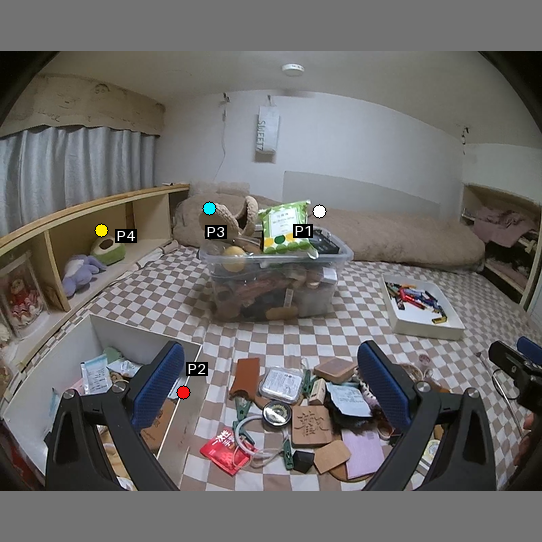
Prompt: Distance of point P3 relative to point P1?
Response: Approximately 78.7 centimetres

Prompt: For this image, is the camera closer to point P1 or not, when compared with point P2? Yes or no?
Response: No

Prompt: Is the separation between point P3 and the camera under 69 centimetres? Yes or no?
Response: Yes

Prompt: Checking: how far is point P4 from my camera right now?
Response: Approximately 72.8 centimetres

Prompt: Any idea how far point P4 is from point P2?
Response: Approximately 94.6 centimetres

